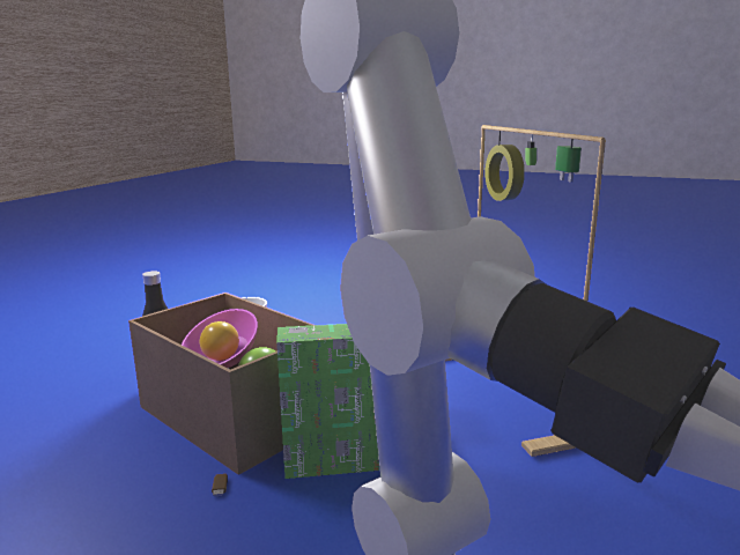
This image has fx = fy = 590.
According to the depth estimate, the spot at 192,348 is 101 centimetres from the camera.
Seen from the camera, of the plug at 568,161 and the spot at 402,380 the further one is the plug at 568,161.
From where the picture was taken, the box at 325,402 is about 84 centimetres away.
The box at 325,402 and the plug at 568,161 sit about 51 centimetres from each other.
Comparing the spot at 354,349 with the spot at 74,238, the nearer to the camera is the spot at 354,349.
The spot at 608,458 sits 32 centimetres from the camera.
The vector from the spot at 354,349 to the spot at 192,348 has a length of 34 centimetres.
